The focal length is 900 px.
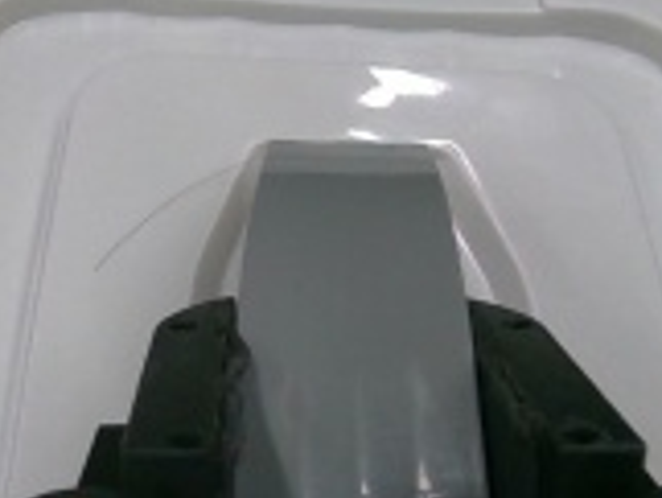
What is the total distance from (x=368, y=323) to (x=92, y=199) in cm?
12.0

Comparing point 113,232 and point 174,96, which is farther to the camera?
point 174,96

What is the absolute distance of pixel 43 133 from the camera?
206 millimetres

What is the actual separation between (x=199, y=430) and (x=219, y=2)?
0.17 m

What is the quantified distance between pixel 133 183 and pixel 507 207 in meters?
0.09

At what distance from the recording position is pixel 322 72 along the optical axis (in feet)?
0.75

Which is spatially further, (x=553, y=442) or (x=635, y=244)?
(x=635, y=244)

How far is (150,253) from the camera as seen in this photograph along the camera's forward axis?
0.632ft

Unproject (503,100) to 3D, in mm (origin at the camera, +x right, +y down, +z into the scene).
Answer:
(43, -37, 231)

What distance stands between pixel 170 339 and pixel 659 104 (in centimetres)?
18.2

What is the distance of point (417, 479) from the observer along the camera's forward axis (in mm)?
85

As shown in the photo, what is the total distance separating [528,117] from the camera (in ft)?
0.75

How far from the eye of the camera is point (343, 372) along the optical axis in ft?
0.30

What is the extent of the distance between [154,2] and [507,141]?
95mm

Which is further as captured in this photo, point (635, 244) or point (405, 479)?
point (635, 244)

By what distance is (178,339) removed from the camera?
9.3 cm

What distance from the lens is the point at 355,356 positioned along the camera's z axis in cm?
9.2

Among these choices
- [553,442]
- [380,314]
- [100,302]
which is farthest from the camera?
[100,302]

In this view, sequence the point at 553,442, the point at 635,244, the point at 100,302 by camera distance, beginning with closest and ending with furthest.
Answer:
1. the point at 553,442
2. the point at 100,302
3. the point at 635,244

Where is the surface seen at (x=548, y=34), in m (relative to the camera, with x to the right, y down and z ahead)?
(0.057, -0.056, 0.244)

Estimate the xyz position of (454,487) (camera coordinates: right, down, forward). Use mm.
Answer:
(12, 23, 84)

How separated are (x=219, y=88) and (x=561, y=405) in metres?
0.16

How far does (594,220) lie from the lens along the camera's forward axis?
0.22 metres
